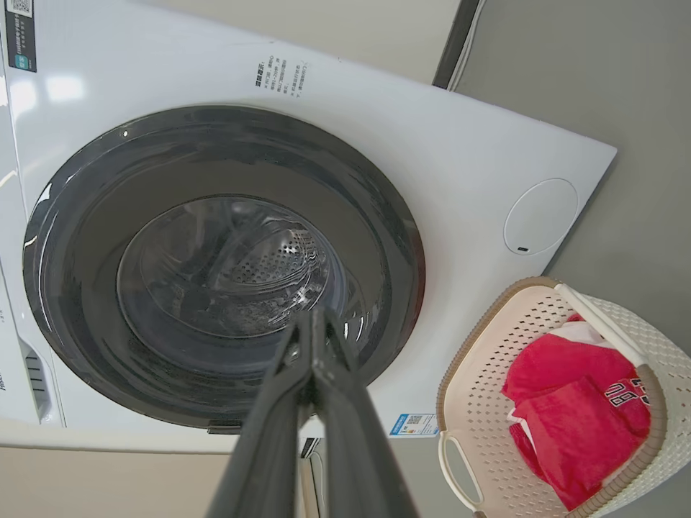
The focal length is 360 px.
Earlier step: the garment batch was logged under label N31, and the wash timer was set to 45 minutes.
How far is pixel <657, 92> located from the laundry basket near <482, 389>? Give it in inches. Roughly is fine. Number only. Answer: 19
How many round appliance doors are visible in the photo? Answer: There is one round appliance door visible.
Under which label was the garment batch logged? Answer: Label N31
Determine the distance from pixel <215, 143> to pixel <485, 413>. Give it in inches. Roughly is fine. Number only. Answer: 23
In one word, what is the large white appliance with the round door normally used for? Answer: Washing
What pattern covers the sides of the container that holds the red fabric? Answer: Rows of small holes
